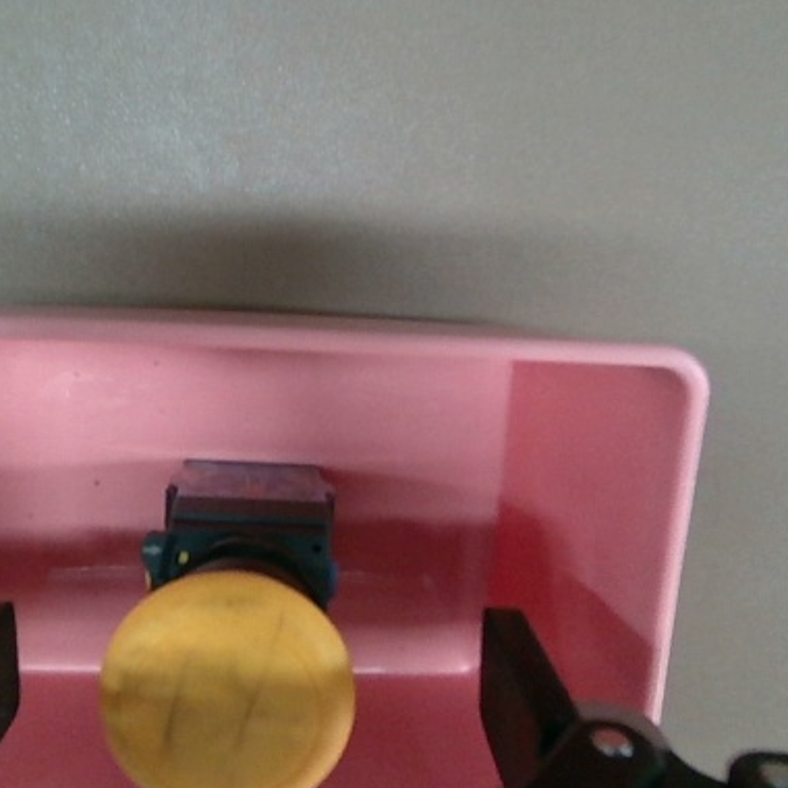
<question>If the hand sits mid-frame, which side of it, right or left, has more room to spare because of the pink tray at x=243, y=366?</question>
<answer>Right</answer>
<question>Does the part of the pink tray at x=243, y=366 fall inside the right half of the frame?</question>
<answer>No</answer>
